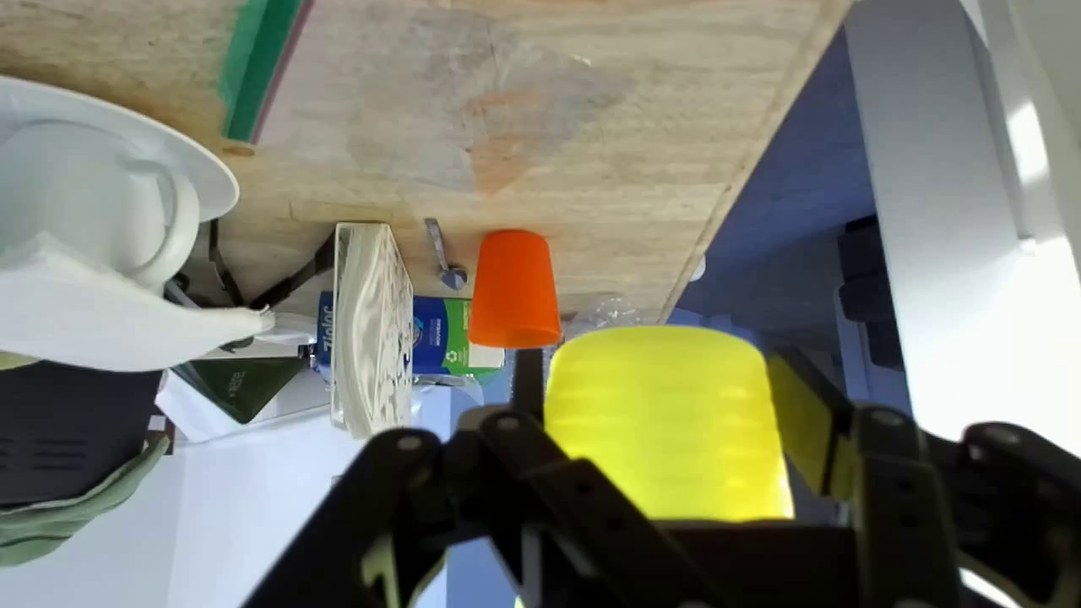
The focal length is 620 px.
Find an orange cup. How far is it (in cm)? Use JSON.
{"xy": [514, 292], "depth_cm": 48.6}
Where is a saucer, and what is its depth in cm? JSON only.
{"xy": [218, 181], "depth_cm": 37.3}
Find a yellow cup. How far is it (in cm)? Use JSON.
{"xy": [663, 422], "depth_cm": 14.1}
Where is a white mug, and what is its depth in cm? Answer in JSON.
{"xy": [84, 195], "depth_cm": 31.1}
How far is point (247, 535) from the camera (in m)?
1.81
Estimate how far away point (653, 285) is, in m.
0.65
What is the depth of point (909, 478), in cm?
9.6
